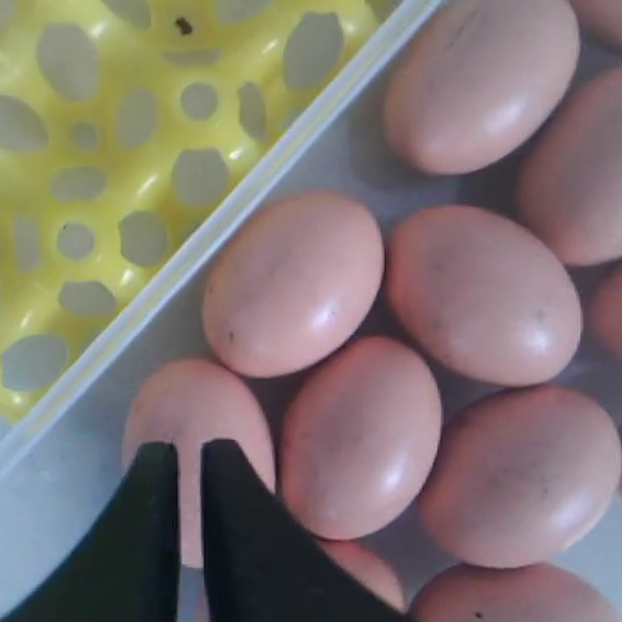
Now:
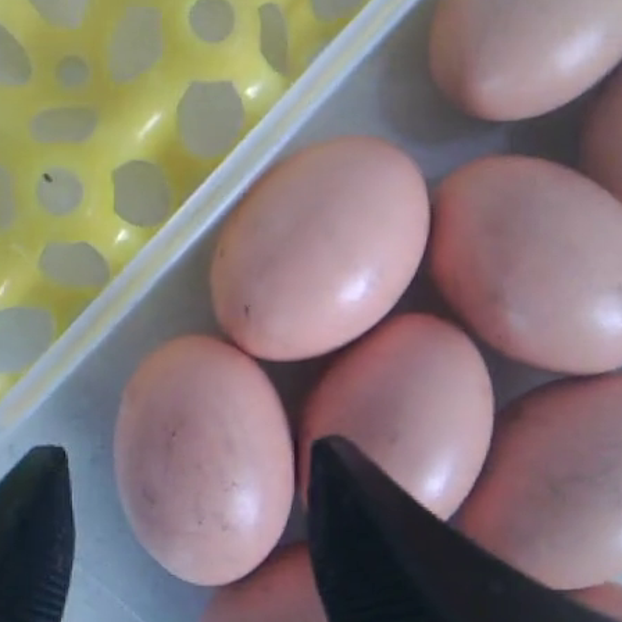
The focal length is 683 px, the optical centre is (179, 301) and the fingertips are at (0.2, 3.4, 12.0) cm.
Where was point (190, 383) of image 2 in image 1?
[186, 398]
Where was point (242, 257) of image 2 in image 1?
[227, 292]
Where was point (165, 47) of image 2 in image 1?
[161, 124]
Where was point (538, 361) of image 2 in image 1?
[478, 376]
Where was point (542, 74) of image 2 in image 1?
[476, 137]
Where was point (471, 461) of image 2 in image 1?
[422, 460]
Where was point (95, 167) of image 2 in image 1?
[104, 219]
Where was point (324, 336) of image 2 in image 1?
[296, 357]
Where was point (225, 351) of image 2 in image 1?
[215, 371]
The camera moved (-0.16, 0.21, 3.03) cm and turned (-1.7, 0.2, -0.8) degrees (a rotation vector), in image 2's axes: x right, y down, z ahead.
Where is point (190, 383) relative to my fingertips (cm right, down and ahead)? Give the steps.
Same point in image 1: (186, 398)
Lens distortion: small
With the camera's turn undone = (186, 398) rotated by (1.7, -0.2, 0.8) degrees = (182, 377)
Disparity in x = 182 - 190 = -8 px, too small to triangulate
Estimated depth ≈ 15.2 cm
Right of the camera = (x - centre x) × depth / focal length = (190 - 179) × 15.2 / 683 = 0.2 cm
Down from the camera = (y - centre y) × depth / focal length = (383 - 301) × 15.2 / 683 = 1.8 cm
From the fingertips = (right, down, depth) - fingertips = (0.2, 1.8, 15.2) - (0.2, 3.4, 12.0) = (0.0, -1.6, 3.2) cm
Between the fingers? no
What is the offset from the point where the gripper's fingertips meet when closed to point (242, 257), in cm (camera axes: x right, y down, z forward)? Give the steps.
Same point in image 1: (227, 292)
Lens distortion: small
With the camera's turn undone = (227, 292) rotated by (1.7, -0.2, 0.8) degrees = (225, 272)
Disparity in x = 225 - 242 = -17 px
Pixels from centre = 225 - 179 = 46 px
Depth = (focal length × move right - pixels from centre × move ahead) / disparity = (683 × (-0.16) - 46 × 3.03) / (-17) = (-109.28 - 139.38) / (-17) = -248.66 / (-17) = 14.6 cm
Right of the camera = (x - centre x) × depth / focal length = (242 - 179) × 14.6 / 683 = 1.3 cm
Down from the camera = (y - centre y) × depth / focal length = (257 - 301) × 14.6 / 683 = -0.9 cm
From the fingertips = (right, down, depth) - fingertips = (1.3, -0.9, 14.6) - (0.2, 3.4, 12.0) = (1.1, -4.3, 2.6) cm
Between the fingers? no
